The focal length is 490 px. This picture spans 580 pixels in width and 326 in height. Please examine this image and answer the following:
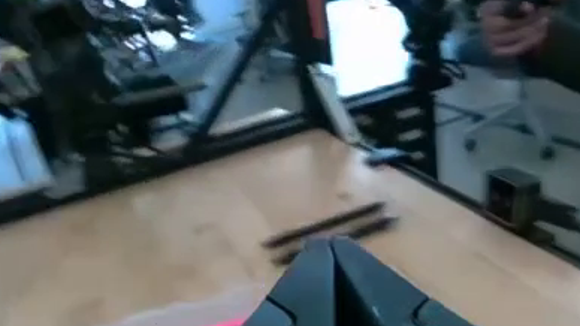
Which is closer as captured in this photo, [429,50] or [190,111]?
[429,50]

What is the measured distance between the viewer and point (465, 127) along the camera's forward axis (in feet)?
9.316

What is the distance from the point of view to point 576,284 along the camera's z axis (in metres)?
0.369

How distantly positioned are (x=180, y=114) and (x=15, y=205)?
43.7 cm

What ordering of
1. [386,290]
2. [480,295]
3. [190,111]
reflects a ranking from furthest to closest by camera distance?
1. [190,111]
2. [480,295]
3. [386,290]

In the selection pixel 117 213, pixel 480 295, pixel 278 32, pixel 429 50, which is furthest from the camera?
pixel 429 50

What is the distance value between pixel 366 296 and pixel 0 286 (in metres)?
0.573

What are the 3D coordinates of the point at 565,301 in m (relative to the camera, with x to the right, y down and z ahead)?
(0.202, 0.101, 0.355)

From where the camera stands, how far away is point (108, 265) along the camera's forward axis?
526 millimetres

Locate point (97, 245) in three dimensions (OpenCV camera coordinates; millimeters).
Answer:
(-232, 100, 576)

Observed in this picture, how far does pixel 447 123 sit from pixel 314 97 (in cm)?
235.8

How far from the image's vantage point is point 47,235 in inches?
24.78

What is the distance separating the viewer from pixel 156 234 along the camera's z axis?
22.73 inches

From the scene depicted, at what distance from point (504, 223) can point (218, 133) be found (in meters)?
0.512

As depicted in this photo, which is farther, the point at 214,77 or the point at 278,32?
the point at 214,77

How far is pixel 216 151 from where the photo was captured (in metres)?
0.780

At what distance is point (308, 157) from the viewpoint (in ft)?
2.341

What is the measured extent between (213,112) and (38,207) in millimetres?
296

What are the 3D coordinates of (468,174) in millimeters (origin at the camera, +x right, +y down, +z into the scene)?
(845, 54, 2309)

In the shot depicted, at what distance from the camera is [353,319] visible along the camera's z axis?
0.081 meters

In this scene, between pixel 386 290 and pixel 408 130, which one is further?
pixel 408 130

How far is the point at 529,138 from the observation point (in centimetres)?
255.7

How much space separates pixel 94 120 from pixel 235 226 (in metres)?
0.294
